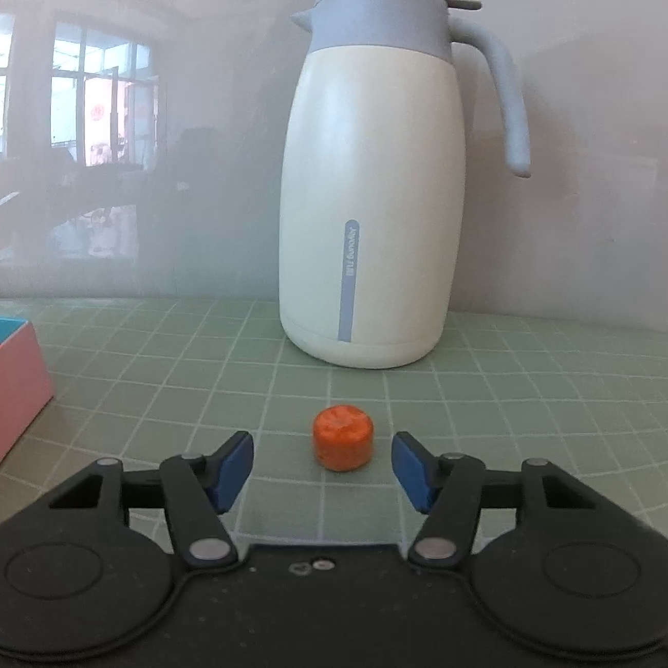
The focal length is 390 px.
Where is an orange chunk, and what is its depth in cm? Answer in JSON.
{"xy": [341, 445], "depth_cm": 17.1}
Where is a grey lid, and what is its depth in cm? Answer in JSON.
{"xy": [382, 25], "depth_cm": 16.1}
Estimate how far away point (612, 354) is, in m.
0.290
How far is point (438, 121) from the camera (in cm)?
18.8
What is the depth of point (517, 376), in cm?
25.6
